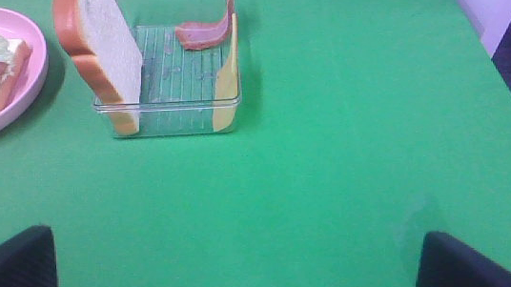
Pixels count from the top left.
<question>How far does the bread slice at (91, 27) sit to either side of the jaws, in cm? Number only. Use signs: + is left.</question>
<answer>11.5</answer>
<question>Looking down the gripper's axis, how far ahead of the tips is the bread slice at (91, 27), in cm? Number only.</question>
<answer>29.8</answer>
